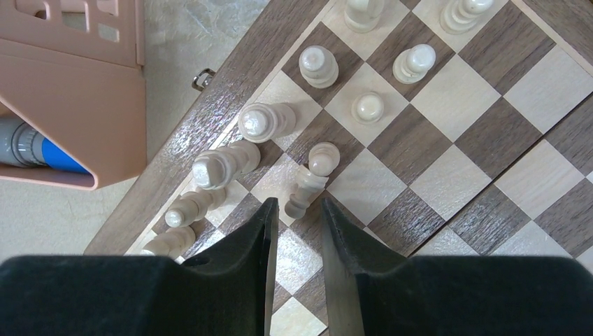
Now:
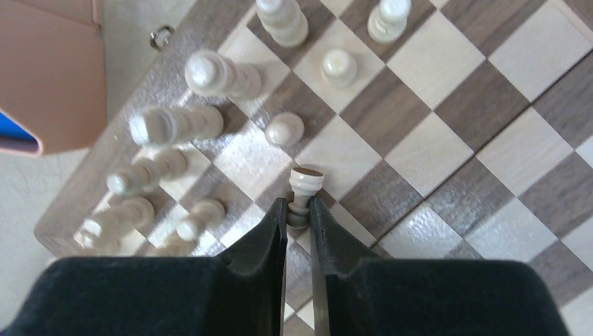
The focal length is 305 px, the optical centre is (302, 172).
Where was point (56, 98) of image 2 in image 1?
[108, 136]
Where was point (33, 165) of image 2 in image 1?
[78, 193]
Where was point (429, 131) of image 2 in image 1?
[450, 161]
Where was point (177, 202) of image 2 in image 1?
[216, 228]
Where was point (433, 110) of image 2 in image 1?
[453, 143]
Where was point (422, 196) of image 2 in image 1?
[445, 220]
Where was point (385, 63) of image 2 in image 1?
[409, 101]
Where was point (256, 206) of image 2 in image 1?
[291, 231]
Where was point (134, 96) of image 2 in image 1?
[176, 133]
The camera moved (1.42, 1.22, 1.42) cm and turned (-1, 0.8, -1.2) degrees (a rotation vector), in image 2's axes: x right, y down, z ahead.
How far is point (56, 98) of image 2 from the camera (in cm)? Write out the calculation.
In image 1: (108, 136)
Lens distortion: small
Without the rotation = (108, 136) rotated by (1, -0.8, 1.2) degrees = (102, 126)
Shift in x = 102 - 56 = 46 px
Pixels from centre = 102 - 302 = -200 px
Depth = (focal length * move right - pixels from centre * move ahead) / shift = (305 * 1.42 - (-200) * 1.42) / 46 = (433.1 - (-284)) / 46 = 717.1 / 46 = 15.6 cm
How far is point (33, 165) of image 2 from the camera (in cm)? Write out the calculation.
In image 1: (78, 193)
Lens distortion: small
Without the rotation = (78, 193) rotated by (1, -0.8, 1.2) degrees = (71, 183)
Shift in x = 71 - 33 = 38 px
Pixels from centre = 71 - 302 = -231 px
Depth = (focal length * move right - pixels from centre * move ahead) / shift = (305 * 1.42 - (-231) * 1.42) / 38 = (433.1 - (-328.02)) / 38 = 761.12 / 38 = 20.0 cm
